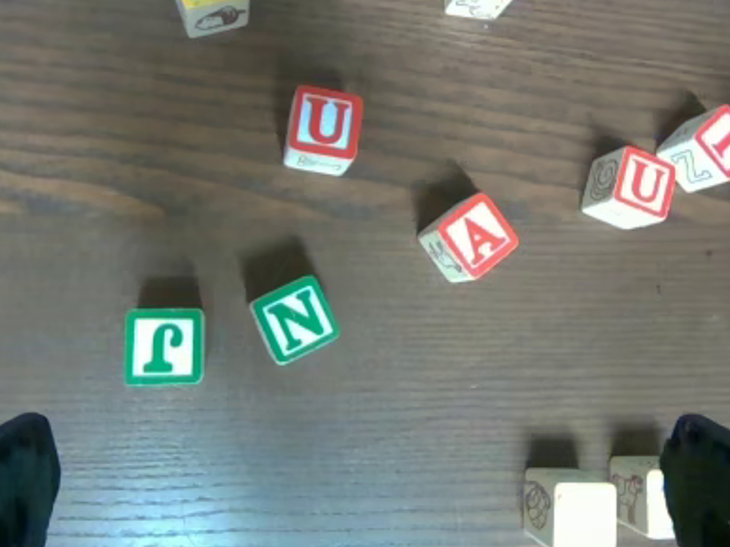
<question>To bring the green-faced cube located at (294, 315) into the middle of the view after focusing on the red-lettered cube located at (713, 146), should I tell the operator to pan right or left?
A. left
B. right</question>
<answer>A.</answer>
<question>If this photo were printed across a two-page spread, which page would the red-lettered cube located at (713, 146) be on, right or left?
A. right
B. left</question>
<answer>A.</answer>
